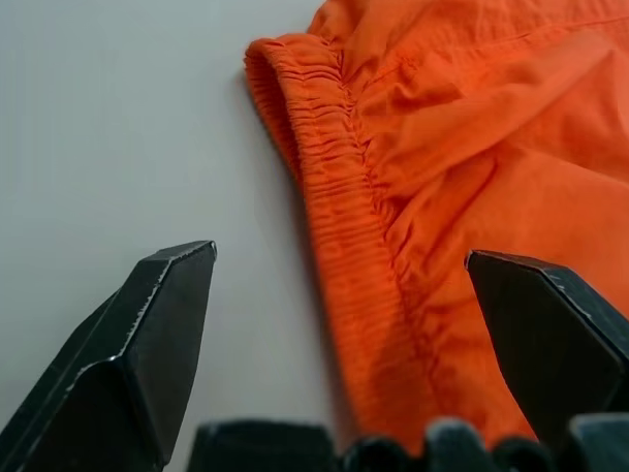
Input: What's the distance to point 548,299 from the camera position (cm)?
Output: About 7.0 centimeters.
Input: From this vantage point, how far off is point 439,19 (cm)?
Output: About 15.7 centimeters.
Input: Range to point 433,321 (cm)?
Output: About 11.1 centimeters.
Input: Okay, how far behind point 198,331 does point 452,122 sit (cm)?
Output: About 4.9 centimeters.
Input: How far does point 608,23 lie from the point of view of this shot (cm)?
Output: About 19.4 centimeters.
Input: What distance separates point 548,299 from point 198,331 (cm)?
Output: About 6.8 centimeters.
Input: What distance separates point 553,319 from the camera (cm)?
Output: About 6.9 centimeters.
